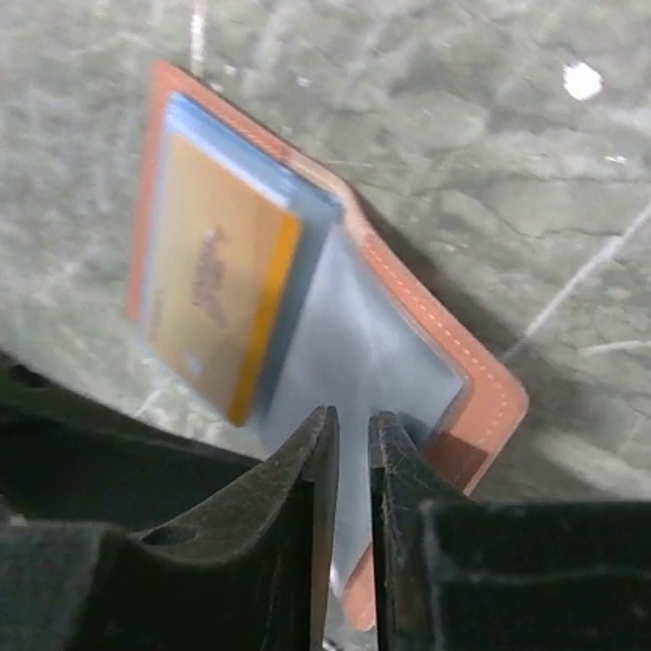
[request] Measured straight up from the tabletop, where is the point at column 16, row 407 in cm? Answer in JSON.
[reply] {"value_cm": 7.9}
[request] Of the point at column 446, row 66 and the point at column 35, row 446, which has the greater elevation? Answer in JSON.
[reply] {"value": "point at column 35, row 446"}
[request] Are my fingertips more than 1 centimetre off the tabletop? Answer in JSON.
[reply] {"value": true}
